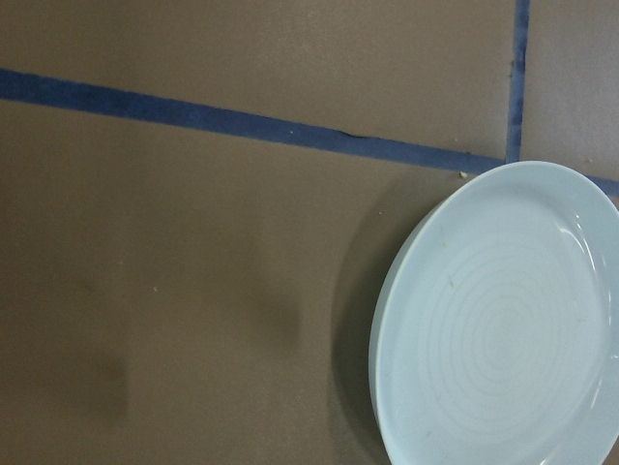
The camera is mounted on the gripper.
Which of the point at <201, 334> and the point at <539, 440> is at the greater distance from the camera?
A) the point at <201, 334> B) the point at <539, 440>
B
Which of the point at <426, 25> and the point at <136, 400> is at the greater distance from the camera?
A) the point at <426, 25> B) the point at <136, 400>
A
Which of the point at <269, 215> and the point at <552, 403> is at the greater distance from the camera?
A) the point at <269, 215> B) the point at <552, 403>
B
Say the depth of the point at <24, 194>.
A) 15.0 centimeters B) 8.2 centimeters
A
